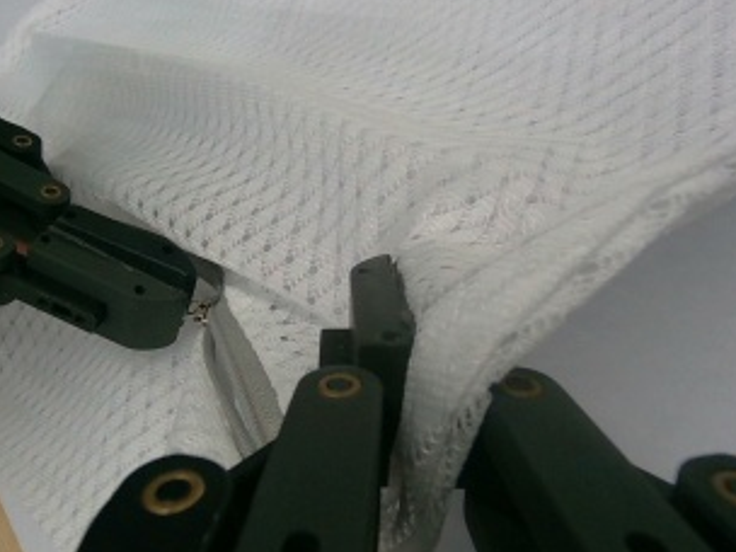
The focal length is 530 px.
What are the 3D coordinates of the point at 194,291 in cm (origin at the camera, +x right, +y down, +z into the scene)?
(-5.1, 0.5, 15.3)

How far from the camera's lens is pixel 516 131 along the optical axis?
120 mm

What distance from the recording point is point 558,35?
13.4 centimetres

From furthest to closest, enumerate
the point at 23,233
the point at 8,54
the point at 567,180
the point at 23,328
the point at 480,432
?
the point at 8,54 → the point at 23,328 → the point at 23,233 → the point at 567,180 → the point at 480,432

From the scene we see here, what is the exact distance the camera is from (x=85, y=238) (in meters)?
0.137

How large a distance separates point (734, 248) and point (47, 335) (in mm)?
218

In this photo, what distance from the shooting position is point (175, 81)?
20.1 centimetres

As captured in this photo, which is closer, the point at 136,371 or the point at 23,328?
the point at 136,371

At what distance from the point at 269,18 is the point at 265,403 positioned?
0.166 metres

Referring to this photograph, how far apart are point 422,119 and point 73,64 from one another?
0.700 feet

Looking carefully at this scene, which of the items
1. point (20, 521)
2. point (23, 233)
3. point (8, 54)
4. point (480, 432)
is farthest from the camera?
point (8, 54)

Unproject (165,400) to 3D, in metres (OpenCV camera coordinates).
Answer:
(-0.060, 0.037, 0.155)

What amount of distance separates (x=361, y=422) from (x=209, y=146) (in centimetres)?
13.9

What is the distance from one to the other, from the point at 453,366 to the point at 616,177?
49mm

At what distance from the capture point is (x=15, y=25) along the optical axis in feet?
1.084

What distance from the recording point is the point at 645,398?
0.111 m

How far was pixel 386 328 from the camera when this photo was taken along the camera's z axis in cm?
7.9

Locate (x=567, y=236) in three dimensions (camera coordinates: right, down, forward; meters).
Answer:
(0.033, -0.007, 0.087)

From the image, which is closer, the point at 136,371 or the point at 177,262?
the point at 177,262

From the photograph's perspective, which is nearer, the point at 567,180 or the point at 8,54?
the point at 567,180

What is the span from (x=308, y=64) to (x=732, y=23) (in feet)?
0.424

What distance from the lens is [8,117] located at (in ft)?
0.933

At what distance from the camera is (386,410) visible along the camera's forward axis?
0.080 metres
